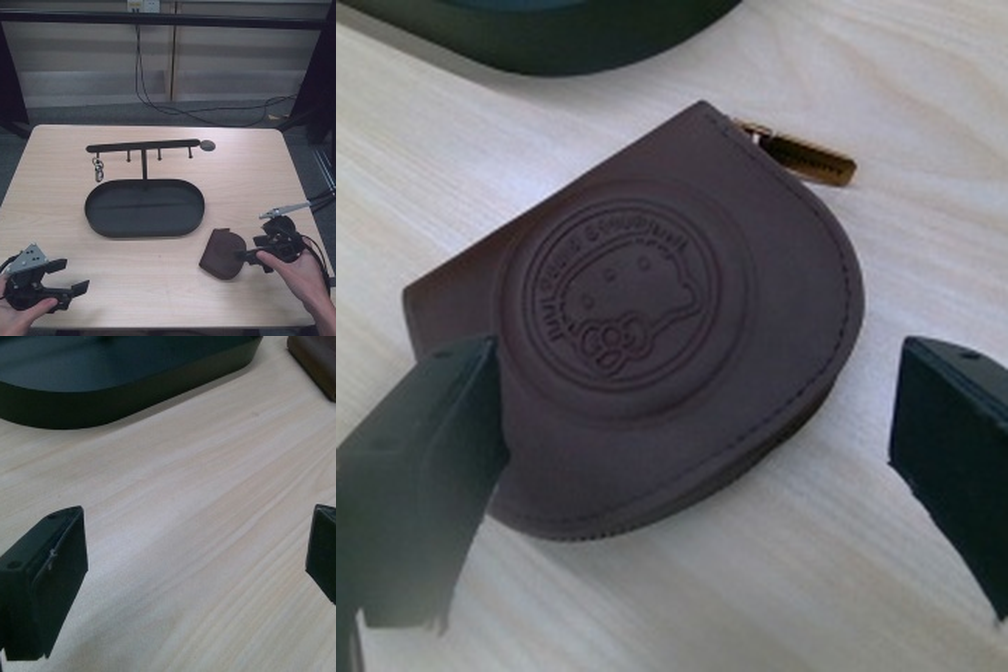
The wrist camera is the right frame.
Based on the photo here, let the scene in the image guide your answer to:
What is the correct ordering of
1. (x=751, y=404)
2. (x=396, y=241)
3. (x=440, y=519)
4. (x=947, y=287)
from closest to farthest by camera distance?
(x=440, y=519) → (x=751, y=404) → (x=947, y=287) → (x=396, y=241)

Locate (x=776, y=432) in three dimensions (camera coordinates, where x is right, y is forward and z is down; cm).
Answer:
(2.2, 13.2, 2.1)

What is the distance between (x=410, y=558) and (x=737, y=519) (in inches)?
3.87

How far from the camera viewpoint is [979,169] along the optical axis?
166 millimetres

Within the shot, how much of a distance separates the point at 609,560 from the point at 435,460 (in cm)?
9.5

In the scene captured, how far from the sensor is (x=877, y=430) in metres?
0.153

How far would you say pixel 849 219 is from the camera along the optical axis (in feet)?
0.553

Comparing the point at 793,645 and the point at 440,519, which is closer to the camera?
the point at 440,519

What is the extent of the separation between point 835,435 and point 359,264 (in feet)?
0.518

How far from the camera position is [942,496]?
8.9cm

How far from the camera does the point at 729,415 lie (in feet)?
0.438

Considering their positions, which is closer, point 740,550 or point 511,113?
point 740,550

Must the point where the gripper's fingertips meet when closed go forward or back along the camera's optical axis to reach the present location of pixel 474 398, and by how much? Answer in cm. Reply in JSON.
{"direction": "back", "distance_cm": 2.6}

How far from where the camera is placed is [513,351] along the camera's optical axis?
0.147m

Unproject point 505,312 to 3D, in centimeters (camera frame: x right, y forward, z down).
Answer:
(-4.2, 15.0, -0.6)

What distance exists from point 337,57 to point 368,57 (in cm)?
1.4

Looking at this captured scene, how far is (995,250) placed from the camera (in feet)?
0.522

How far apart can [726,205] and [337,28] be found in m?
0.185

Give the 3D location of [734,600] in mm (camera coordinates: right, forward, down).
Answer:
(15, 148, 64)

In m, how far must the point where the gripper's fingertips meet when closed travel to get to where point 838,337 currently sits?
0.040

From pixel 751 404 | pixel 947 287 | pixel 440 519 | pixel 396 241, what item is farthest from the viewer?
pixel 396 241

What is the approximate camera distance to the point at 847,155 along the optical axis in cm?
17.4

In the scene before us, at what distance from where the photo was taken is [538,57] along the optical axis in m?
0.193

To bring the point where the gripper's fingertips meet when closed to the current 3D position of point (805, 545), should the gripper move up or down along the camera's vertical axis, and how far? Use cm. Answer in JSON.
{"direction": "down", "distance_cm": 4.4}

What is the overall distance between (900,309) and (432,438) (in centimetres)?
12.5

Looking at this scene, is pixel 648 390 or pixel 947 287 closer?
pixel 648 390

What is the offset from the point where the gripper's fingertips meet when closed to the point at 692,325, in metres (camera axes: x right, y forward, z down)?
(0.001, 0.028, -0.009)
